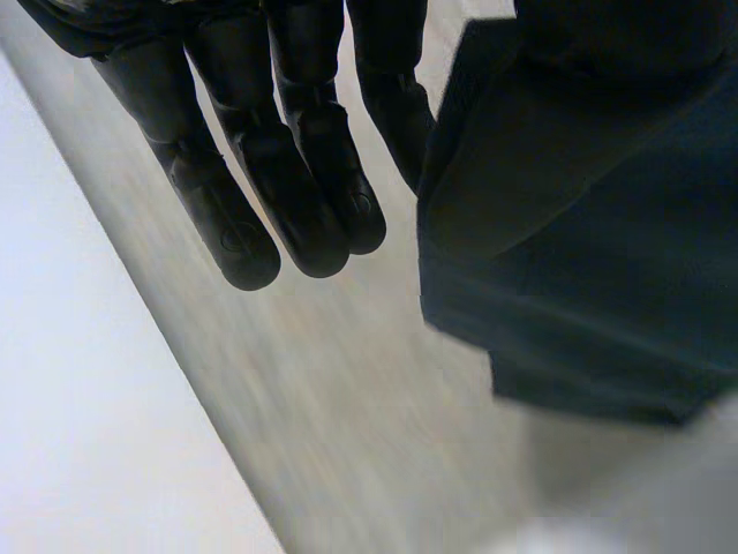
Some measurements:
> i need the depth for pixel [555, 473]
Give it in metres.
Its depth is about 0.573 metres.
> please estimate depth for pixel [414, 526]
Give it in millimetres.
593 millimetres, roughly.
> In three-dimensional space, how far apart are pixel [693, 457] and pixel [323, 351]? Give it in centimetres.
The distance is about 47.5 centimetres.
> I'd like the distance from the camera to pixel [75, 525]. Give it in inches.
Somewhere near 21.3 inches.
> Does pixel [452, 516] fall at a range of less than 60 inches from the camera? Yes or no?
yes
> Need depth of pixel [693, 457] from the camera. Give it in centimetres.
Around 53.9 centimetres.
